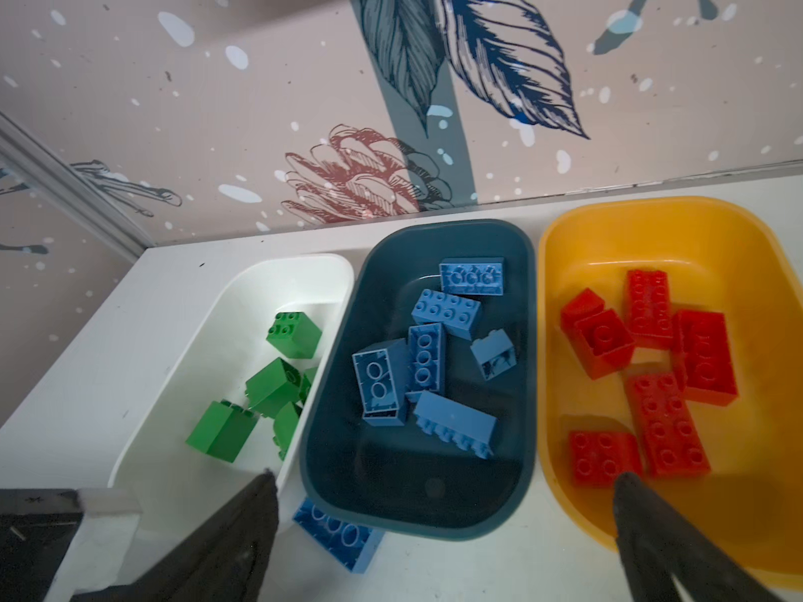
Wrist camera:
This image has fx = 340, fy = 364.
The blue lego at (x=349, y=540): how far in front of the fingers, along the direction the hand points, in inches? approx. 3.2 in
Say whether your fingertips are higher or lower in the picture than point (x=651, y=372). lower
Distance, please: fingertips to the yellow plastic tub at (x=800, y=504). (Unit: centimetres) approx. 24.5 cm
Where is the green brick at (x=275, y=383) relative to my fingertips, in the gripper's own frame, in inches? left: 6.2 in, down: 4.9 in, forward: 7.5 in
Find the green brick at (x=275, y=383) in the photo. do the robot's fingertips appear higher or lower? lower
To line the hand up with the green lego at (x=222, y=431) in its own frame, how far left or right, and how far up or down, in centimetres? left: 20.0 cm, down: 15.2 cm
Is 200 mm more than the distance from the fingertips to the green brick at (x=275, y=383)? no
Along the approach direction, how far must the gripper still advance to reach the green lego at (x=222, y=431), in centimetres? approx. 16.1 cm
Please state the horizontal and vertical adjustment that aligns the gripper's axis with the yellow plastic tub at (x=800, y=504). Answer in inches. right: 8.4 in, down: 4.2 in
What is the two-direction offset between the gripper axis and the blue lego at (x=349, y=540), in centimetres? left: 6.8 cm, down: 16.7 cm
